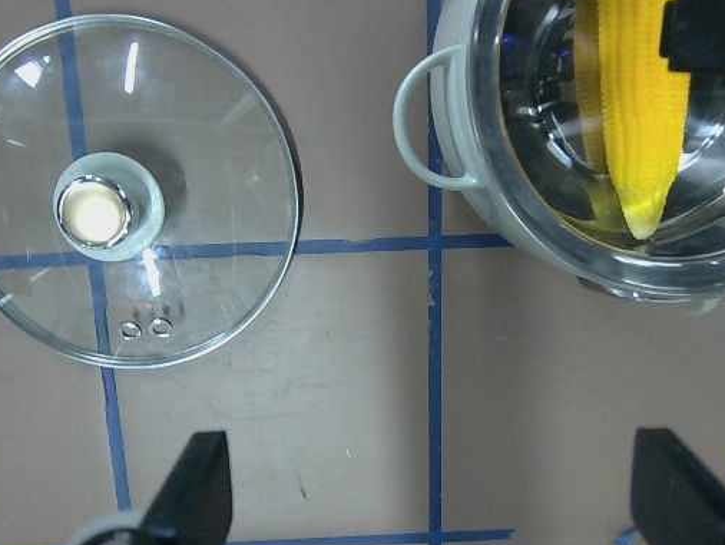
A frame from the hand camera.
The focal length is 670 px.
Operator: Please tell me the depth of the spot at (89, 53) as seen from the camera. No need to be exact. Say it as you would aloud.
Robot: forty-four centimetres
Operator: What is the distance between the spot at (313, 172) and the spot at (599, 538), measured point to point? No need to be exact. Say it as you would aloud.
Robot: thirty-six centimetres
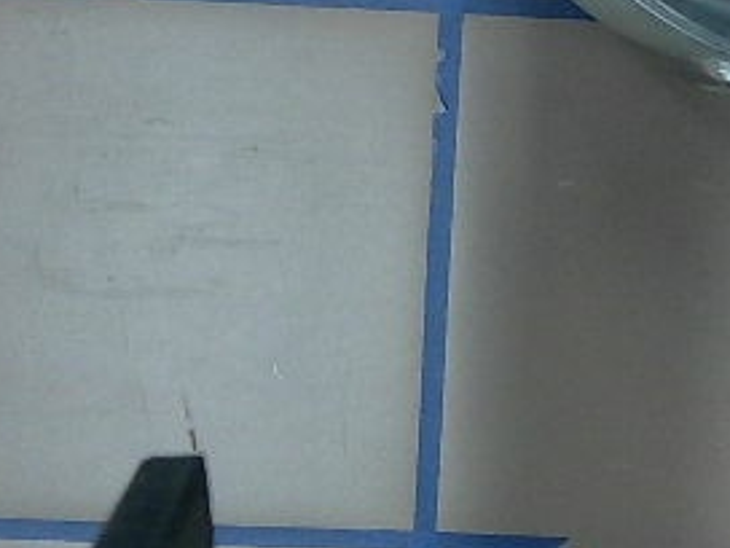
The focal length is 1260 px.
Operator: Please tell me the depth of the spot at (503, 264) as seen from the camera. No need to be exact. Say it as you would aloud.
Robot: fifty-three centimetres
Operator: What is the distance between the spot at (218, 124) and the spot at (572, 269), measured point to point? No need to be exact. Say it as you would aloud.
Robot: sixteen centimetres
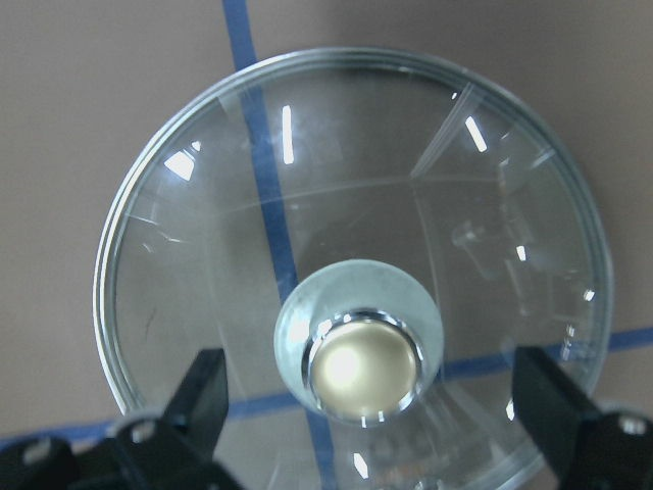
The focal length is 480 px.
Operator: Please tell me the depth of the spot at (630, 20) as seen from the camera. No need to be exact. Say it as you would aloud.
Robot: twenty-one centimetres
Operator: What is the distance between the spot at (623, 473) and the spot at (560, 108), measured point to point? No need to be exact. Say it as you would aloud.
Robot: eighteen centimetres
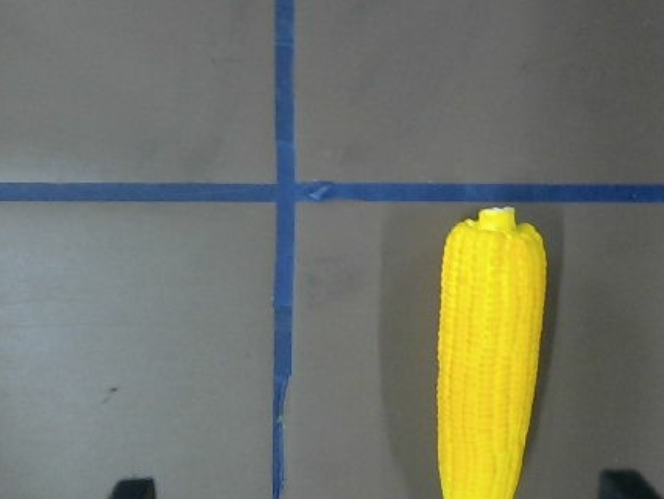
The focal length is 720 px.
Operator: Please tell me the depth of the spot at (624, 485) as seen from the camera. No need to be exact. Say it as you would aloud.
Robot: fourteen centimetres
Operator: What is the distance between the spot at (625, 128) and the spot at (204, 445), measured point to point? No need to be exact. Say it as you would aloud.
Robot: twenty-eight centimetres
